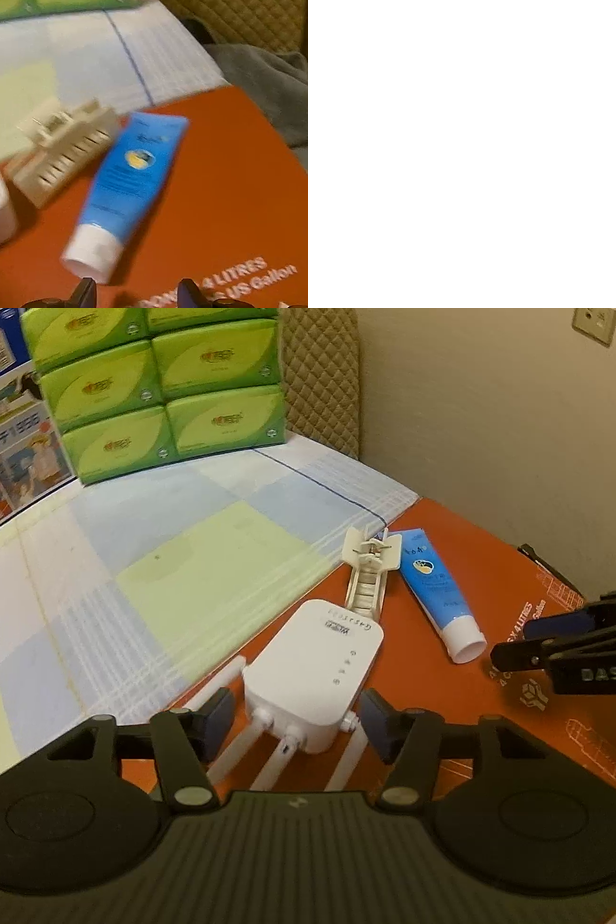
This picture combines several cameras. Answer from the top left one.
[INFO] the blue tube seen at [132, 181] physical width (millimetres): 43
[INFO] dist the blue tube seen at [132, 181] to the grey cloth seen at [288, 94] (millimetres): 418
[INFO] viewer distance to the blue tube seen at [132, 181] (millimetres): 222
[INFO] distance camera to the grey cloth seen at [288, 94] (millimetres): 508
